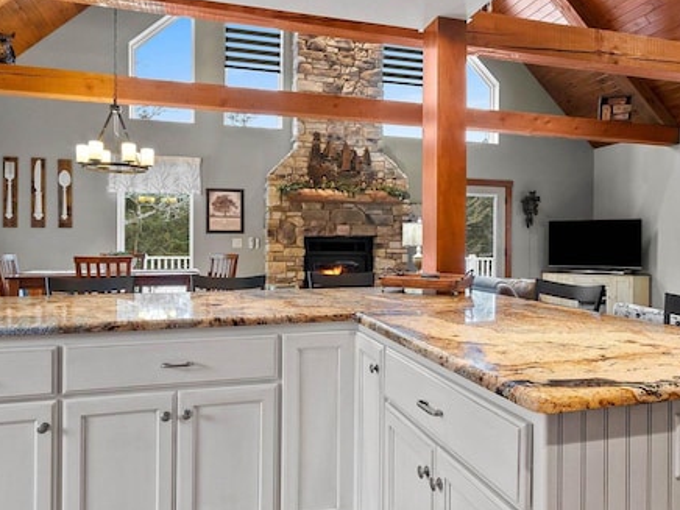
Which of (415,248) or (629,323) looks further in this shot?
(415,248)

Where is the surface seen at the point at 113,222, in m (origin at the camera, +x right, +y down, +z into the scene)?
(-2.87, -0.41, 6.87)

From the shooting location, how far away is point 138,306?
6.72 ft

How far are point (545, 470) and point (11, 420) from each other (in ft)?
4.76

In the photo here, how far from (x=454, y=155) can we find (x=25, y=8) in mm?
5313

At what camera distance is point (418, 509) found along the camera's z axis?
4.63 feet

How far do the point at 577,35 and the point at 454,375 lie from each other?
10.8 ft

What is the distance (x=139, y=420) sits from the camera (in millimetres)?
1689

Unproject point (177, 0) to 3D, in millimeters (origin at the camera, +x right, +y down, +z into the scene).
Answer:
(-785, -1224, 2630)

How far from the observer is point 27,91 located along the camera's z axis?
4.90m

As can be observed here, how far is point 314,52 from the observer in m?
7.16

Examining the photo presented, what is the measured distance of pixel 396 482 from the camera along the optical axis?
1566 mm

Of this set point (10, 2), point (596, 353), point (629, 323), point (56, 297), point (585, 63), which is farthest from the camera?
point (10, 2)

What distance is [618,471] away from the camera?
0.96 metres

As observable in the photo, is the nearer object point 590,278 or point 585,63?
point 585,63

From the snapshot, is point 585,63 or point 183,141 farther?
point 183,141

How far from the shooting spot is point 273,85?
747cm

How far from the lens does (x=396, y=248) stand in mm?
7451

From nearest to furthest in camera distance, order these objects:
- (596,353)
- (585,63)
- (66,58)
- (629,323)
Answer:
(596,353) → (629,323) → (585,63) → (66,58)

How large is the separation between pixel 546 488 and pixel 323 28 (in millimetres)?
2582

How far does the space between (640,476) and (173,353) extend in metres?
1.30

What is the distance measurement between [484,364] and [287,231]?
6.10 m

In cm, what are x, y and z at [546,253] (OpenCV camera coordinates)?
(328, -2, 862)
